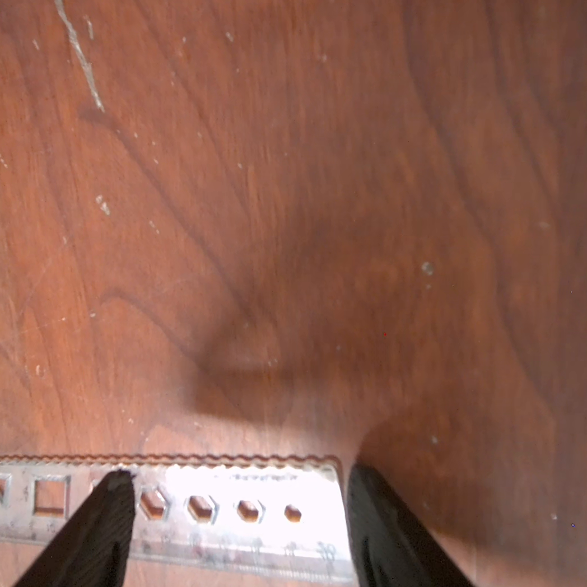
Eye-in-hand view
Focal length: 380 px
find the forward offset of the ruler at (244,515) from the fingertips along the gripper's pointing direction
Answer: It's 0.7 cm.
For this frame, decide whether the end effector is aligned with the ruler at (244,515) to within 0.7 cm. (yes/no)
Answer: no
